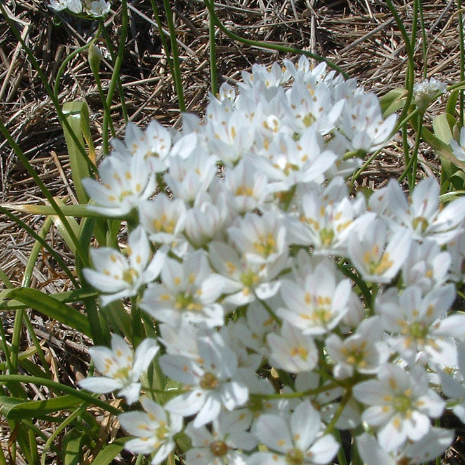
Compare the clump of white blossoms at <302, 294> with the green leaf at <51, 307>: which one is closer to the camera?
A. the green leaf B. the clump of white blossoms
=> B
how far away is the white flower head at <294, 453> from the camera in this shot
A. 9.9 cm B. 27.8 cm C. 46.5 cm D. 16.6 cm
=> D
